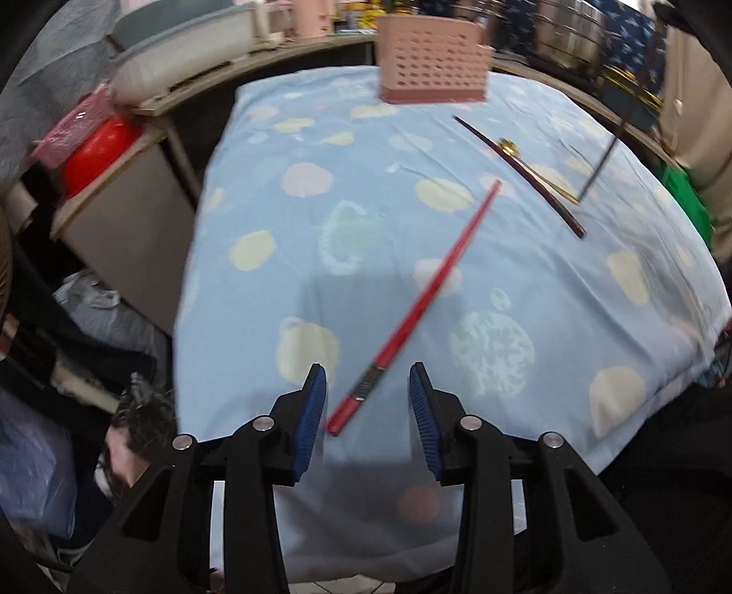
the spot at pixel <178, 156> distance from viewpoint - 50.8 cm
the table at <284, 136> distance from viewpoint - 28.4 cm
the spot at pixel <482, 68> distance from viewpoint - 31.0 cm
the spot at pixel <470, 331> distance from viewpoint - 14.5 cm
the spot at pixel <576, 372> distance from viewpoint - 12.7 cm
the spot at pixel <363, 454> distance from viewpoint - 11.4 cm
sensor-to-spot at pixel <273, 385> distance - 13.5 cm
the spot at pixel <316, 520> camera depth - 9.6 cm
